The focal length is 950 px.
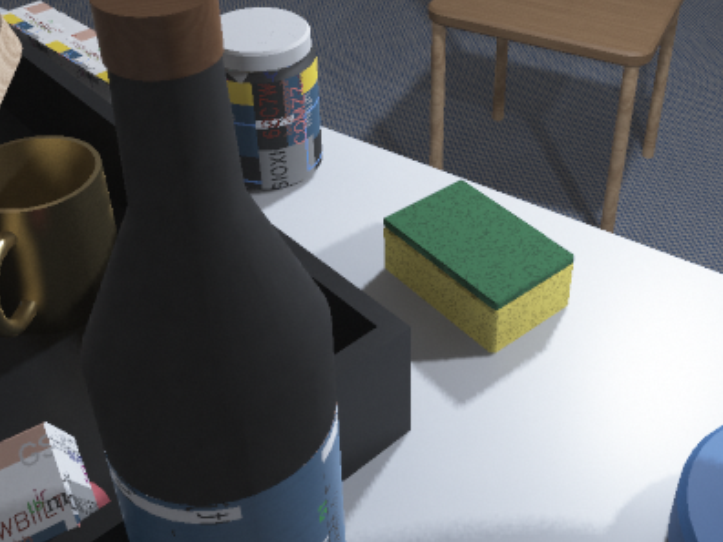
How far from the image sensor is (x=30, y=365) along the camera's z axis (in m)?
0.559

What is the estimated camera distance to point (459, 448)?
0.505 metres

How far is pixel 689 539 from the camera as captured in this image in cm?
42.0

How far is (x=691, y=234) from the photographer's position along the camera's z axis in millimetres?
1946

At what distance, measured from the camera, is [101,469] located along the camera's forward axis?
1.651 ft

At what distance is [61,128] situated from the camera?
69.0 cm

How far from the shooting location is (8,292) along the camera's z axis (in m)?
0.561
